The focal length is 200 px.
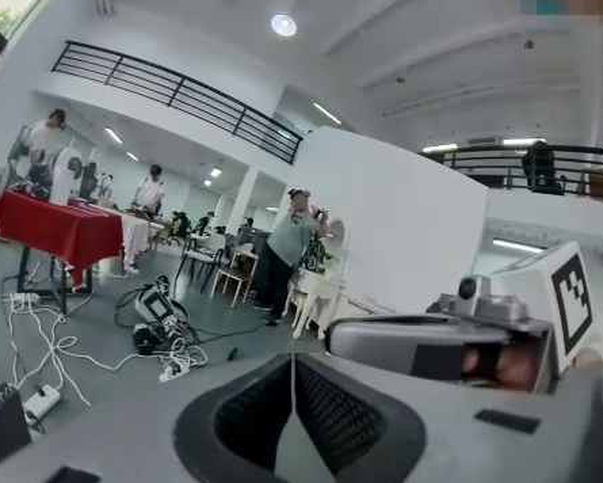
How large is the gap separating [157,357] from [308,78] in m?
6.333

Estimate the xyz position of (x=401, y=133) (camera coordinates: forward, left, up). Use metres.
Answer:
(6.508, -3.588, 3.871)

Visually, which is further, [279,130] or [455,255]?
[279,130]

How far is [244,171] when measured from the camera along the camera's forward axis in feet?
16.371

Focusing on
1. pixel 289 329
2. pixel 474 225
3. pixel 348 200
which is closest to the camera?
pixel 474 225

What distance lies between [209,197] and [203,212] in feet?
1.856

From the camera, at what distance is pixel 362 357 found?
0.097 m

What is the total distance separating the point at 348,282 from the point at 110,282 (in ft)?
9.034

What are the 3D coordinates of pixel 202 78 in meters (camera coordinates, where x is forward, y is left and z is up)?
(3.536, 2.107, 3.625)

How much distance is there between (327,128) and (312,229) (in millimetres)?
2647

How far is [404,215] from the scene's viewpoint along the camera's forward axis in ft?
6.789

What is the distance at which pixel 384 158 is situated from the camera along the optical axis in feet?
8.192

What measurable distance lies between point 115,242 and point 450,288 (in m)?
2.927

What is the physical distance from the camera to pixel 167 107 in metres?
3.290

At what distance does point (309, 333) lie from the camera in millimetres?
2464

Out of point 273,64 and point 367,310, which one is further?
point 273,64

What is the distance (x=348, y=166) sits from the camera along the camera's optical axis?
3042mm

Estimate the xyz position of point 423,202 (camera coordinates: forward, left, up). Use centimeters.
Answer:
(191.9, -124.6, 40.4)

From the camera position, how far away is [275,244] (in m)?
2.573

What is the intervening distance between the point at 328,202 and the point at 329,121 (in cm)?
403.3

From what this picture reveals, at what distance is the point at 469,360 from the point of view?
8.1 centimetres

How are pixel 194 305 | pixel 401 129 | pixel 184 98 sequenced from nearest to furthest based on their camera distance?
pixel 194 305, pixel 184 98, pixel 401 129
